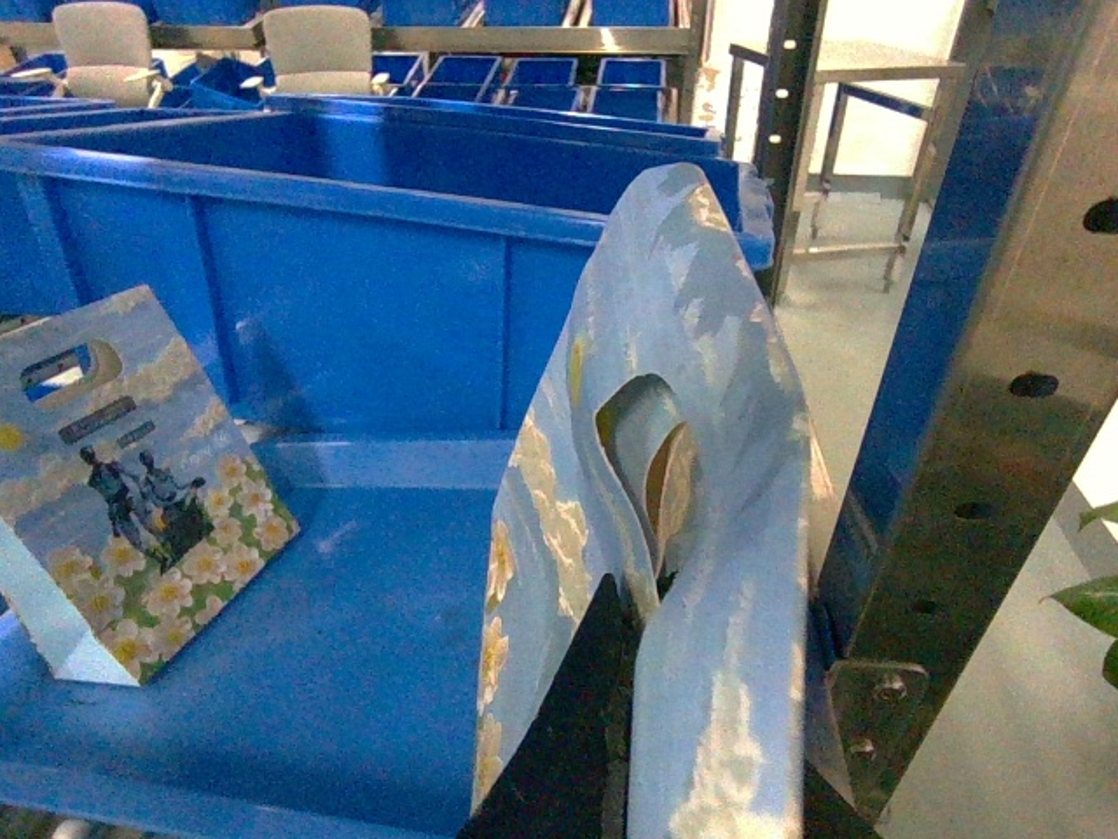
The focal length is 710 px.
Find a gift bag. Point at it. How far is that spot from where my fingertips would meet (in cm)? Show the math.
Where the fingertips would meet: pixel (637, 592), depth ~ 10.1 cm
Gift bag: pixel (142, 511), depth ~ 31.1 cm
Forward = object depth - fingertip depth = 31.1 - 10.1 = 21.0 cm
Right of the fingertips ~ -20.2 cm
Down from the fingertips ~ 1.2 cm
Distance = sqrt(forward**2 + right**2 + down**2) = sqrt(21.0**2 + (-20.2)**2 + 1.2**2) = 29.2 cm
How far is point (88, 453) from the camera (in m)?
0.29
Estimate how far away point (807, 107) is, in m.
0.82
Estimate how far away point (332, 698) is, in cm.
30.8
